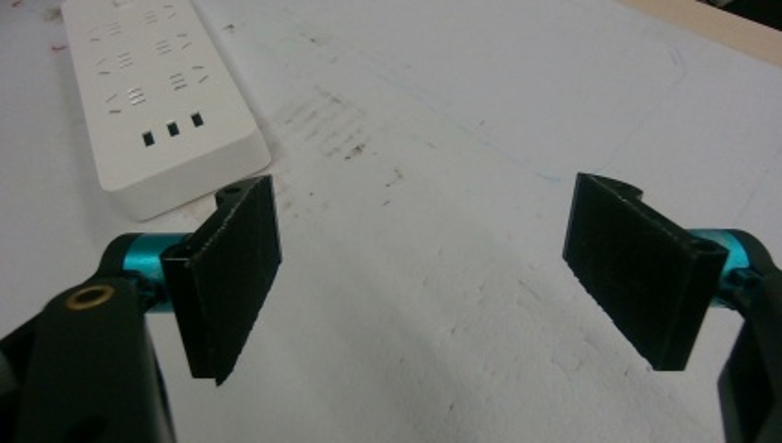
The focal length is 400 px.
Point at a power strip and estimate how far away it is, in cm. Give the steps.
Location: (157, 91)
Endpoints: (86, 119), (221, 60)
Apparent size = sqrt((221 - 86)^2 + (119 - 60)^2) = 147 px
Physical size: about 8.5 cm
Distance from the camera = focal length * physical size / apparent size = 400 * 8.5 / 147 = 23.1 cm
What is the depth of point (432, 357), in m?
0.180
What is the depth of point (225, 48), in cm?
31.5
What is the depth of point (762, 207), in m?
0.216
